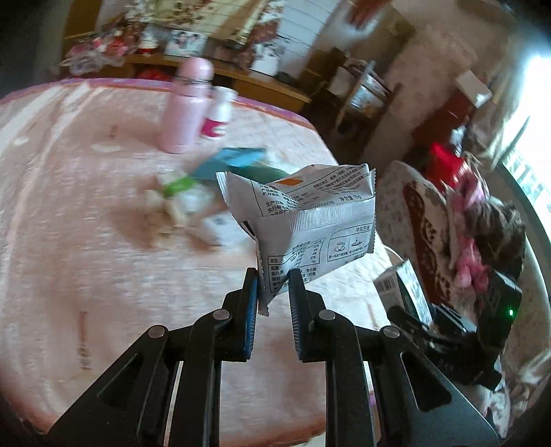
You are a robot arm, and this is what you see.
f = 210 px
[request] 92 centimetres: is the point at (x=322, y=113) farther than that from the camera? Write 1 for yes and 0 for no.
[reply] 1
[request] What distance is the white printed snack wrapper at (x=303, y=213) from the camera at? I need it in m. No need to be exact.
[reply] 0.11 metres
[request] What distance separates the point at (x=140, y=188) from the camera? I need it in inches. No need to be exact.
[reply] 10 inches
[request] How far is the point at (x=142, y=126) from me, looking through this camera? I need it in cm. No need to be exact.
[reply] 34 centimetres
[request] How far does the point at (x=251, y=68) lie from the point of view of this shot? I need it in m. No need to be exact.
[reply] 1.25 metres
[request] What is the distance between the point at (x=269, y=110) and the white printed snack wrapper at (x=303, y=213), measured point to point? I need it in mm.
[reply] 664 millimetres
